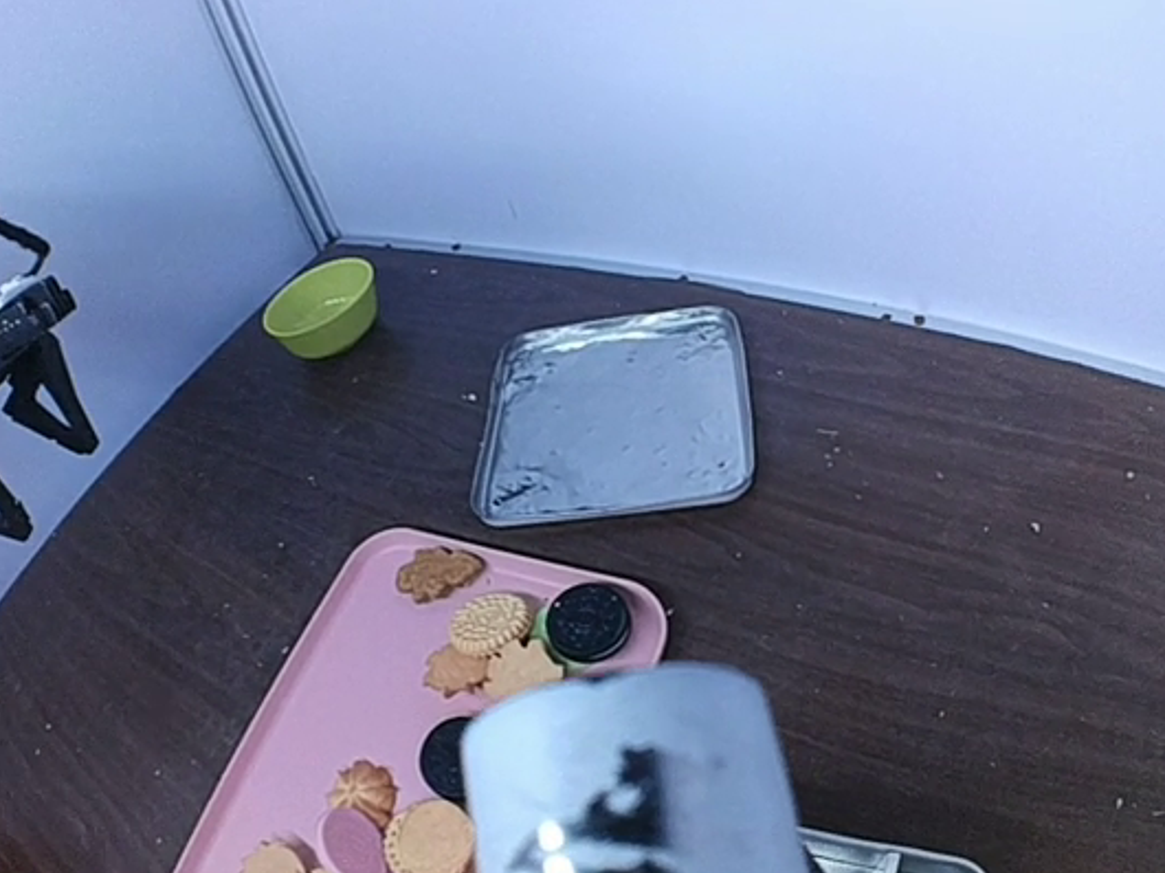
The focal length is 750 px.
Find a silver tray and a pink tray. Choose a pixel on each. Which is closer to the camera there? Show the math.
Silver tray: at (618, 416), depth ≈ 52.1 cm
Pink tray: at (348, 698), depth ≈ 40.5 cm
Compare the depths: 40.5 < 52.1
Closer: pink tray
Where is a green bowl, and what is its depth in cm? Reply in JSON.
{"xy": [315, 330], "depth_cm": 58.8}
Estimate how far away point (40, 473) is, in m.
0.567
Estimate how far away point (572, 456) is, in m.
0.502
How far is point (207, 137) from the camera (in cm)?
65.9
